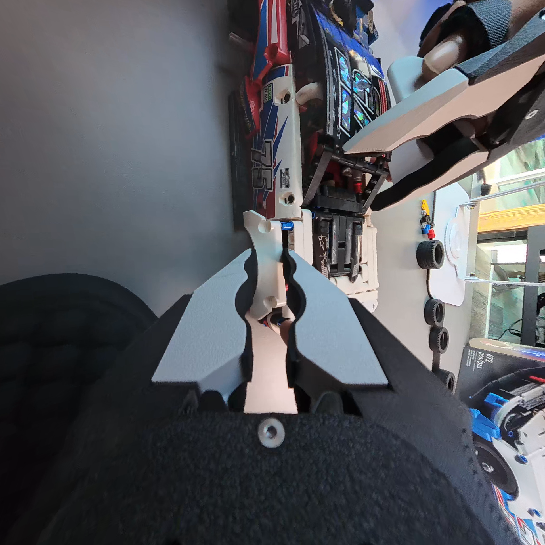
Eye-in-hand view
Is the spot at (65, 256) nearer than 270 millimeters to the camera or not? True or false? true
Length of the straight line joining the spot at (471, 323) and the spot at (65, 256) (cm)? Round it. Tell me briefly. Straight-line distance, the spot at (471, 323) to the spot at (65, 256): 358 centimeters.
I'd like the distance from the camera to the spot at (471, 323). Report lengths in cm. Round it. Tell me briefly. The estimated depth of the spot at (471, 323) from the camera is 267 centimeters.
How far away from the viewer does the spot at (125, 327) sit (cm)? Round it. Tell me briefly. The spot at (125, 327) sits 12 centimeters from the camera.
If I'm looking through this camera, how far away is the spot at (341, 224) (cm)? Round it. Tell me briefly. The depth of the spot at (341, 224) is 17 centimeters.
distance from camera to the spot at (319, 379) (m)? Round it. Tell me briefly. Looking through the camera, the spot at (319, 379) is about 0.07 meters away.
